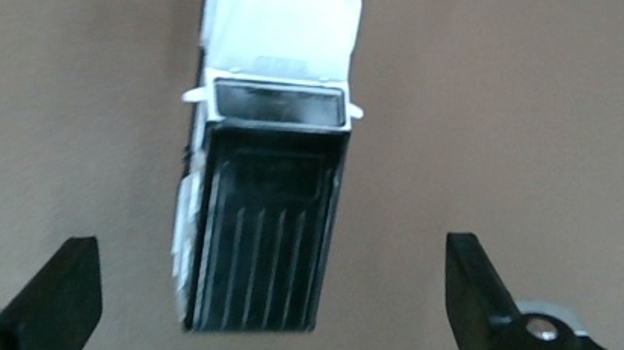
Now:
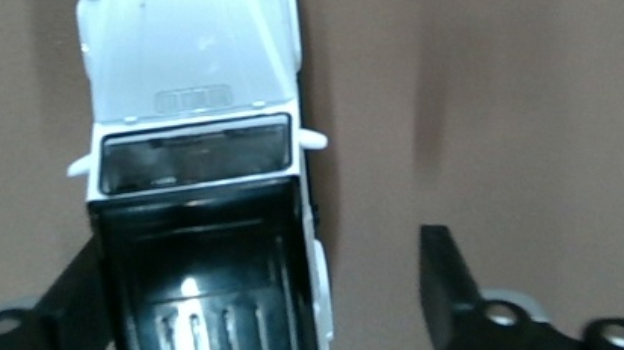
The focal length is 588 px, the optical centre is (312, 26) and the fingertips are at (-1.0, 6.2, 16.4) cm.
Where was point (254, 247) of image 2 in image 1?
[310, 173]
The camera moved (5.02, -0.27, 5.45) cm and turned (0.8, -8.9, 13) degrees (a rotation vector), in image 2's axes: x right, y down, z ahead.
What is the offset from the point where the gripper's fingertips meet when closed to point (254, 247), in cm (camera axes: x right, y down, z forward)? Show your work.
Match in image 1: (310, 173)
Lens distortion: small
Corrected for the turn = (310, 173) rotated by (-0.8, 8.9, -13) degrees = (436, 170)
Disparity in x = 436 − 254 = 182 px
Pixels from centre = 436 − 312 = 124 px
Depth = (focal length × move right − pixels from centre × move ahead) ÷ disparity = (588 × 5.02 − 124 × 5.45) ÷ 182 = (2951.76 − 675.8) ÷ 182 = 2275.96 ÷ 182 = 12.5 cm
Right of the camera = (x − centre x) × depth ÷ focal length = (254 − 312) × 12.5 ÷ 588 = -1.2 cm
Down from the camera = (y − centre y) × depth ÷ focal length = (247 − 26) × 12.5 ÷ 588 = 4.7 cm
Offset = (right, down, depth) − fingertips = (-1.2, 4.7, 12.5) − (-1.0, 6.2, 16.4) = (-0.2, -1.5, -3.9) cm
Would the fingertips close on that exact spot? no
